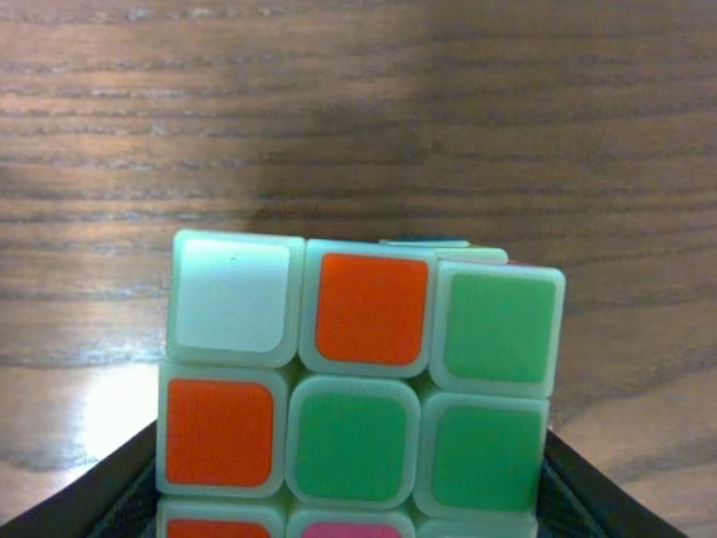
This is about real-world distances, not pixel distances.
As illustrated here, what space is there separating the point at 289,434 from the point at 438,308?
0.091ft

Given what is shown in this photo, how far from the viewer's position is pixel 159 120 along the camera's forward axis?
11.8cm

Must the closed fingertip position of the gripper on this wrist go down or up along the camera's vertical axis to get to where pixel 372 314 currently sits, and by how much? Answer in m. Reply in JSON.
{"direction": "up", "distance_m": 0.028}

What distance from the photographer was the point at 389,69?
0.408 ft

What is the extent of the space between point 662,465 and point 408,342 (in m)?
0.115

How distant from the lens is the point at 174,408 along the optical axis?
2.67 inches

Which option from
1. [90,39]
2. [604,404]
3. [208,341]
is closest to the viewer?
[208,341]

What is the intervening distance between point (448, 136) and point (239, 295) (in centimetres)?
8.1

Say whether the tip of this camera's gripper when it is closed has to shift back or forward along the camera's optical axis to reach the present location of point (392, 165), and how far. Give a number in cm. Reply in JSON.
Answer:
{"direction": "forward", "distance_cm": 3.1}

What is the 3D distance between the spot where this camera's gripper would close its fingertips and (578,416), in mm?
76

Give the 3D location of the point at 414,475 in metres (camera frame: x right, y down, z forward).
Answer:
(0.008, 0.030, 0.071)

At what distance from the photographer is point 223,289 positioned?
6.7 cm

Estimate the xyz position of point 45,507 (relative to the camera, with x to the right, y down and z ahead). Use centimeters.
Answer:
(-4.1, 3.1, 6.2)

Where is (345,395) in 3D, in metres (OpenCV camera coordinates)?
(-0.002, 0.018, 0.069)

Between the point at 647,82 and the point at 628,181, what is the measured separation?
27 millimetres

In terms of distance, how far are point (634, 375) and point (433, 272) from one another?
0.324ft

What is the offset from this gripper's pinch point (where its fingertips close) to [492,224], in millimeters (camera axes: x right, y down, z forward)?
(38, -46, 35)

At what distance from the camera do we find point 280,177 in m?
0.122

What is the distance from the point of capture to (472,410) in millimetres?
71

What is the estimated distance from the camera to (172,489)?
0.069 m

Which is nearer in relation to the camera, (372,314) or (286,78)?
(372,314)

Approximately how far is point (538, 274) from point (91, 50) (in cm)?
11.5

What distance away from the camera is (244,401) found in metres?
0.068

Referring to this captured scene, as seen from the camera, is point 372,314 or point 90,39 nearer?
point 372,314

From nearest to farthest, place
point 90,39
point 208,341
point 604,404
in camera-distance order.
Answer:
1. point 208,341
2. point 90,39
3. point 604,404

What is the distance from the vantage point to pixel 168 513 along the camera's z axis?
0.068m

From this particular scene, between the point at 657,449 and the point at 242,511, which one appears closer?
the point at 242,511
